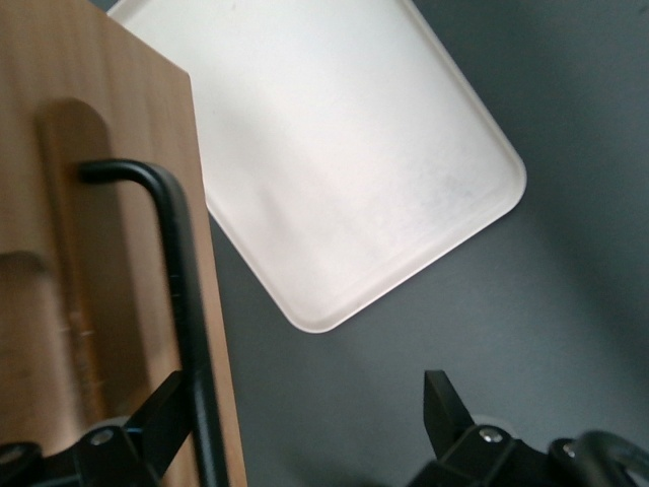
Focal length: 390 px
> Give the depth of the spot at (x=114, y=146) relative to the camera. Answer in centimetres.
Roughly 15.9 cm.
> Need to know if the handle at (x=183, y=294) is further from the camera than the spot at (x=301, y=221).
No.
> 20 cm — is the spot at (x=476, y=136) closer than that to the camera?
No.
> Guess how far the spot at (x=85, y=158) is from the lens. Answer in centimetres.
Roughly 14.3 cm.
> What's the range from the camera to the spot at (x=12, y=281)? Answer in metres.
Roughly 0.115 m.
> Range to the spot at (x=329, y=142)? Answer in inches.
Roughly 15.3 in.
